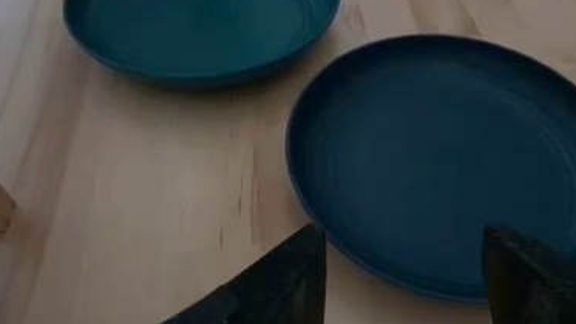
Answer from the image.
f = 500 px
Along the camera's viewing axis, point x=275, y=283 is 7.7 cm out.
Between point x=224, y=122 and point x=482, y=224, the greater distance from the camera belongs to point x=224, y=122.
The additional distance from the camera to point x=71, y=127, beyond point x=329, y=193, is 6.2 cm.
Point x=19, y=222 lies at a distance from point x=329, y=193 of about 17.1 cm.
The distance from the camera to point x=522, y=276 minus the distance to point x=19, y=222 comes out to -22.0 cm.
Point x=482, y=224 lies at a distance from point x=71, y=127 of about 26.3 cm.
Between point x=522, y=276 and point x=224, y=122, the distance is 27.7 cm.
